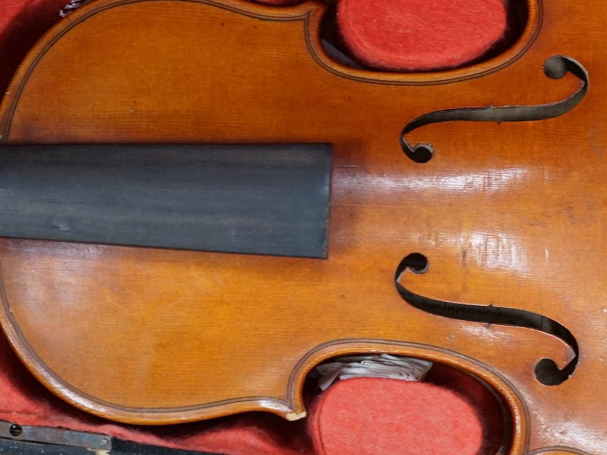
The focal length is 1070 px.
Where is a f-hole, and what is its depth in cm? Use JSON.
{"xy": [502, 111], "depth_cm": 40.9}
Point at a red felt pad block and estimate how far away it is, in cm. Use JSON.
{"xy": [396, 430], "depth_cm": 41.5}
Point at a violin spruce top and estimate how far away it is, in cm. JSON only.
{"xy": [501, 221], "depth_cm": 40.7}
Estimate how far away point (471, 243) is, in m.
0.408
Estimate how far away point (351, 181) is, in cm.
41.4
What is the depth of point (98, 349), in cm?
42.6
